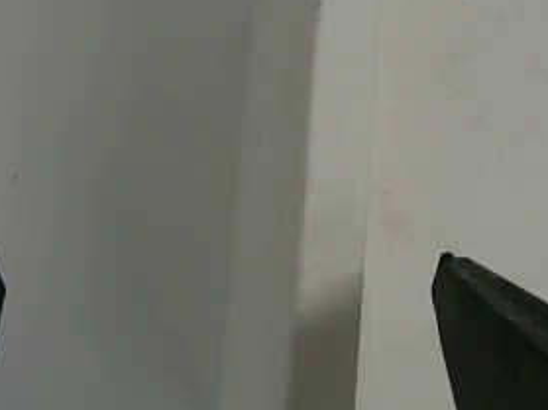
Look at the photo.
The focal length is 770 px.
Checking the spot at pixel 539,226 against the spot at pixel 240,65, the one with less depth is the spot at pixel 539,226.
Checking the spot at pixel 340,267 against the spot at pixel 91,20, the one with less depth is the spot at pixel 340,267.
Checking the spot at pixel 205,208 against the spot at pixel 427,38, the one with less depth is the spot at pixel 427,38.
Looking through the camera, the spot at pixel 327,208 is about 15.9cm away.
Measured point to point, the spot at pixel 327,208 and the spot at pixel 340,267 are 1.2cm apart.
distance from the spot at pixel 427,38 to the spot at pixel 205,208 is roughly 24.8cm
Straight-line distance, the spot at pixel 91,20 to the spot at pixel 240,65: 9.0cm.
